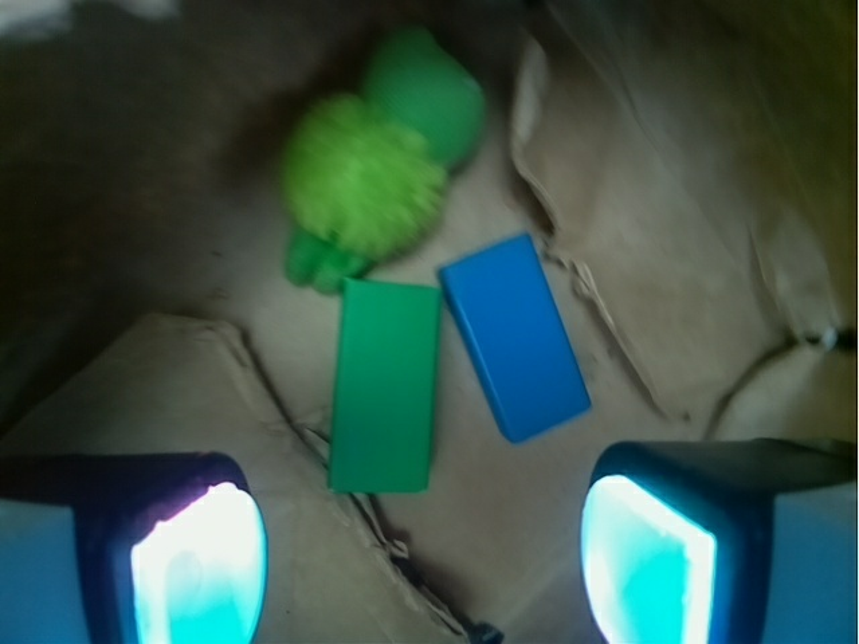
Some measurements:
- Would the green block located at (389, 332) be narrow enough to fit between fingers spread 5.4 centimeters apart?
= Yes.
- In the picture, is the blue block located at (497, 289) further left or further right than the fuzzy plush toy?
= right
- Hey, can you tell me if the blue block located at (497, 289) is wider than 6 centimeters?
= No.
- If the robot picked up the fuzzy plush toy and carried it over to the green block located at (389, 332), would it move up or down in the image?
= down
